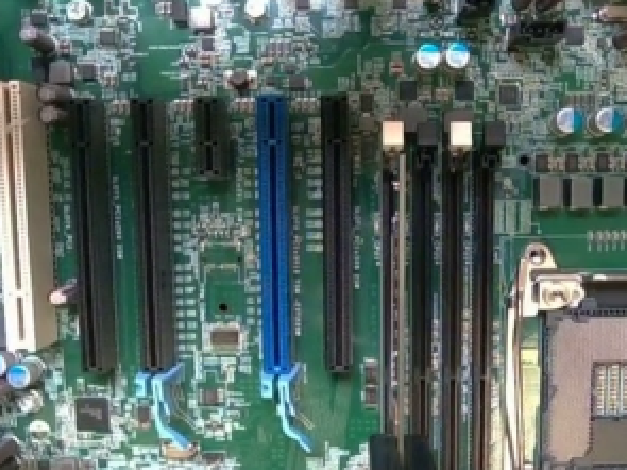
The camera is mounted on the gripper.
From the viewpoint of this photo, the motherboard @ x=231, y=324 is 20 centimeters away.
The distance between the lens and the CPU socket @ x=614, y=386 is 19 centimeters.
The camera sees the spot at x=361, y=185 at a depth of 19 centimeters.
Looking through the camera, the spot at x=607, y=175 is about 18 centimeters away.
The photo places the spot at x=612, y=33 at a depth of 18 centimeters.
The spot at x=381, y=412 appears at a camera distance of 19 centimeters.
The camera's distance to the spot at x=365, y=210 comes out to 19 centimeters.
